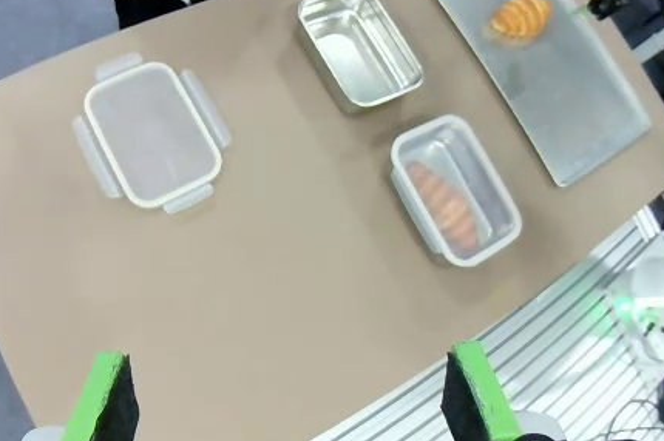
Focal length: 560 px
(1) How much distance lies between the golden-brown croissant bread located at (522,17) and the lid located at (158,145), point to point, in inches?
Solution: Approximately 24.8 inches.
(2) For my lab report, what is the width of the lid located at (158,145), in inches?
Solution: I'd estimate 5.2 inches.
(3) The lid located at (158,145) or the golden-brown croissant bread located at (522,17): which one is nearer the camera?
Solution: The lid sits closer.
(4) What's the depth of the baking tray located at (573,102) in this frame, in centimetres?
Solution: The baking tray located at (573,102) sits about 87.2 centimetres away.
